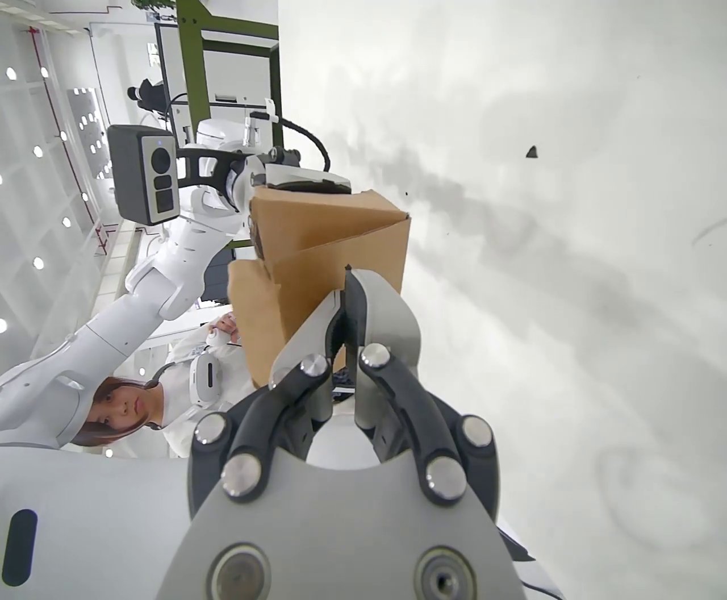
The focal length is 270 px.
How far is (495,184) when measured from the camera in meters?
0.193

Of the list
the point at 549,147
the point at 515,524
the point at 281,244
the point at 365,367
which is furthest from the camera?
the point at 515,524

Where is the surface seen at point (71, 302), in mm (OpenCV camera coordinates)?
(-4766, 307, 4230)

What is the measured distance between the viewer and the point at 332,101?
1.218ft

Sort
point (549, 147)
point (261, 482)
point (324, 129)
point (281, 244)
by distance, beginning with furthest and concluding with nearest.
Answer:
point (324, 129) > point (549, 147) > point (281, 244) > point (261, 482)

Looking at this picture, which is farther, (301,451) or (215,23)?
(215,23)

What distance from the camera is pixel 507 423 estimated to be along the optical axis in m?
0.228

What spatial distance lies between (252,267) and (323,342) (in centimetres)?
6.3

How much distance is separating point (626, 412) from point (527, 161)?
0.166m

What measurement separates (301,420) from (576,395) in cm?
19.3

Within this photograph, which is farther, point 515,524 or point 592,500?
point 515,524

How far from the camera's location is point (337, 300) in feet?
0.380

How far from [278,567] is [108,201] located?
7706 mm

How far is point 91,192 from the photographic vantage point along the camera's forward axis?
5199 mm

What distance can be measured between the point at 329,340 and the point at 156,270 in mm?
465

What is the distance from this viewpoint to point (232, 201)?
277mm

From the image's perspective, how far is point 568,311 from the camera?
16.5 centimetres

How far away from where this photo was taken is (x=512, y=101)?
0.550 ft

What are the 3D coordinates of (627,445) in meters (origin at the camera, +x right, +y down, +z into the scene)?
(0.167, 0.099, 0.145)

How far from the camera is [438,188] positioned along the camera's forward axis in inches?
9.52

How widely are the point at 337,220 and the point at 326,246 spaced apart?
0.048ft

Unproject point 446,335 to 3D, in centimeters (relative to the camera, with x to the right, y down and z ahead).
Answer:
(9.4, 5.2, 27.8)

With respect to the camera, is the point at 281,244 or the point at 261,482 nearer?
the point at 261,482
